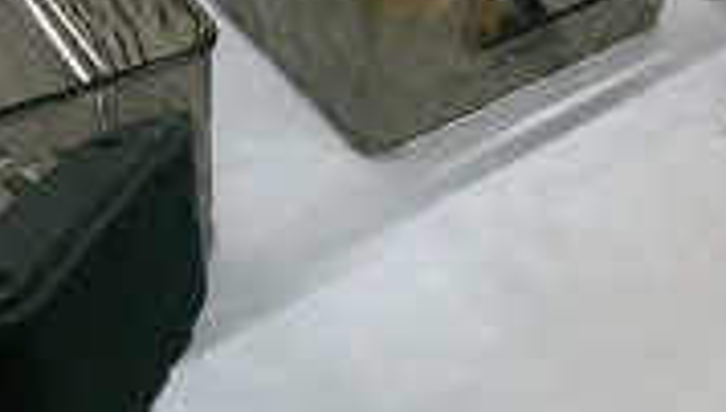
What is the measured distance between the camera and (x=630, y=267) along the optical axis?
264mm

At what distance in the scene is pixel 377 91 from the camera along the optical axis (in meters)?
0.27

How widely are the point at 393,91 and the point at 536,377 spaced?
9.3 centimetres

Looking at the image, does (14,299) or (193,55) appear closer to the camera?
(14,299)

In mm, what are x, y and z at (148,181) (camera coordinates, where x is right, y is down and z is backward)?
(-21, -3, -90)

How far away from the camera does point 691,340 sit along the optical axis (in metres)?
0.25

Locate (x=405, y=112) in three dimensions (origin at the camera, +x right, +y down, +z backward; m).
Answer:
(0.014, -0.030, -0.279)

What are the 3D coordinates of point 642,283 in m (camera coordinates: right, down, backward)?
(0.083, 0.023, -0.260)

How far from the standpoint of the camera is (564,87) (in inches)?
12.51

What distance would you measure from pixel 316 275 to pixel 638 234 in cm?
10.1

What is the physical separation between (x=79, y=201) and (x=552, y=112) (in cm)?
24.5

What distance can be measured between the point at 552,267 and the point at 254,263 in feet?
0.28

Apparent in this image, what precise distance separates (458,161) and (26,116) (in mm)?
145

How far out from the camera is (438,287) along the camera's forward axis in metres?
0.26

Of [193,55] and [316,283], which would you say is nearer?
[193,55]

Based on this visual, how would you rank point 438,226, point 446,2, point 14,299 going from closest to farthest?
point 14,299, point 446,2, point 438,226

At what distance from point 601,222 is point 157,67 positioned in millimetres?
148

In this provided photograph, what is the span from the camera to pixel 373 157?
0.949 feet

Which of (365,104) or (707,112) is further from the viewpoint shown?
(707,112)

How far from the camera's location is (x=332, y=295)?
0.25 metres

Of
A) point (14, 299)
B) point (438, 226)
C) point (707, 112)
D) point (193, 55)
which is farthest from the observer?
point (707, 112)

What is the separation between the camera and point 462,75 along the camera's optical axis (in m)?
0.28

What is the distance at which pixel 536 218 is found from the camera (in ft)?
0.90
